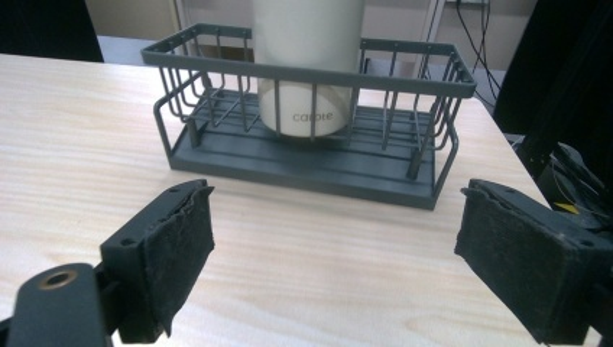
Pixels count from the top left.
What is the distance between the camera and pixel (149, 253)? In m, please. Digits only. 0.066
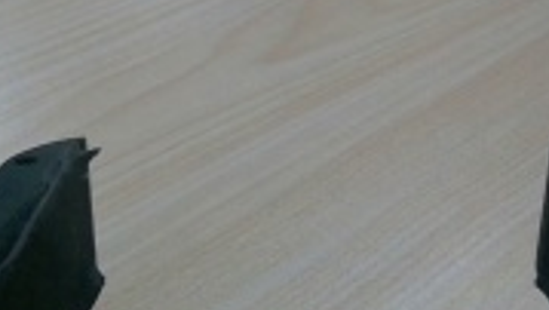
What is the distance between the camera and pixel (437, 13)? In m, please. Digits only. 0.281
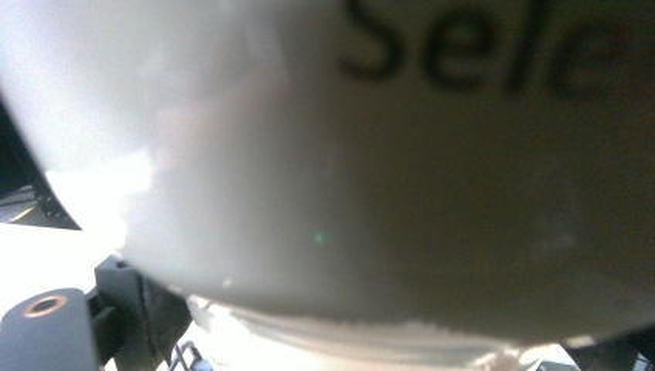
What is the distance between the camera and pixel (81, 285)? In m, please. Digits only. 0.342
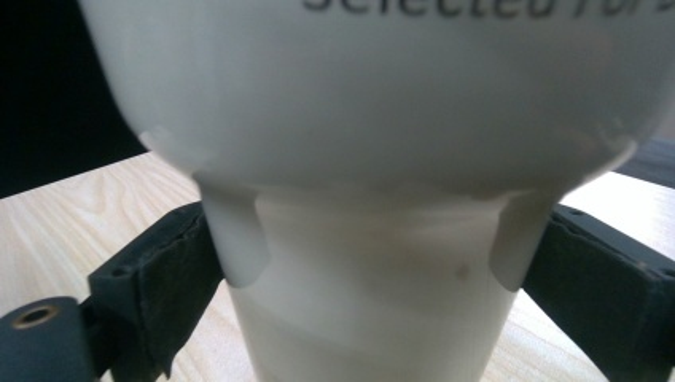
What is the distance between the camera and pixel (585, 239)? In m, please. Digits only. 0.072
